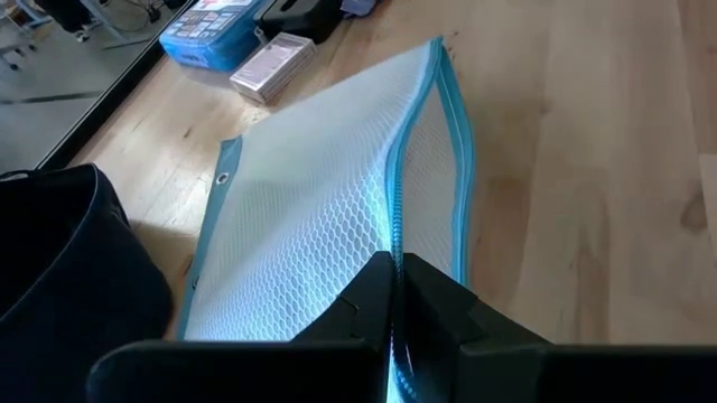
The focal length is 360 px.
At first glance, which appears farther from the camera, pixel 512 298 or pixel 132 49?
pixel 132 49

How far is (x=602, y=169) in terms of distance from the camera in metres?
0.232

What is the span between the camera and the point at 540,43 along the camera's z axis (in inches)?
12.43

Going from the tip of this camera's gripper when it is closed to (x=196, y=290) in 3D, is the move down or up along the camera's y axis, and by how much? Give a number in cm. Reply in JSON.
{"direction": "down", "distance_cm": 4.9}

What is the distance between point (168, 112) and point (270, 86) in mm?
174

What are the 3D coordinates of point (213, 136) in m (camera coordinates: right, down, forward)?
(-0.168, -0.078, 0.413)

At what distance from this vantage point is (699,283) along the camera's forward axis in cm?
18.1

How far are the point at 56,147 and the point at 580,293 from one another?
635mm

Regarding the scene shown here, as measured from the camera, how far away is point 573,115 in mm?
262

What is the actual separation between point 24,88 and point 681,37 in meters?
4.894

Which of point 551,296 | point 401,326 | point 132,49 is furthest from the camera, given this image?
point 132,49

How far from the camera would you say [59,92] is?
10.322 ft

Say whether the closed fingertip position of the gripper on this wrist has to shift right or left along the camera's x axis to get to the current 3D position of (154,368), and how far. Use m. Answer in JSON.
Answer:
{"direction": "left", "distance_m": 0.029}

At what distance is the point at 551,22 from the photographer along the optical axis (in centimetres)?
32.5

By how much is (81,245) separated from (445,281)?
10.34 inches

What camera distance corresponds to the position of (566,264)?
20.8 cm

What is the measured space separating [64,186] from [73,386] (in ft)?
0.604

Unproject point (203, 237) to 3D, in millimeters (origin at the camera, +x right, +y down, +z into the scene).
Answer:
(-135, 29, 310)

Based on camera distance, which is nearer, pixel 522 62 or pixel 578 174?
pixel 578 174

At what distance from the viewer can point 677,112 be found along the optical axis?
0.236 metres

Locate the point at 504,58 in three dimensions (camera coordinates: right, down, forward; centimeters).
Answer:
(12.8, -12.9, 32.1)

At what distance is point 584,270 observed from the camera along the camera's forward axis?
0.664ft

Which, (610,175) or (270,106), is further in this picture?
(270,106)

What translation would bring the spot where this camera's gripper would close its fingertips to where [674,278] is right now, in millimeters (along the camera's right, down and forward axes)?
(153, 19, 76)

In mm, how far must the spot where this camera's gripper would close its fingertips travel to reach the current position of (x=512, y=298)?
130

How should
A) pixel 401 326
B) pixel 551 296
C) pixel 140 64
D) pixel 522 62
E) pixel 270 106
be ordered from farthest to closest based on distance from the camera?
pixel 140 64 → pixel 270 106 → pixel 522 62 → pixel 551 296 → pixel 401 326

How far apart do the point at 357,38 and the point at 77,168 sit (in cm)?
31.3
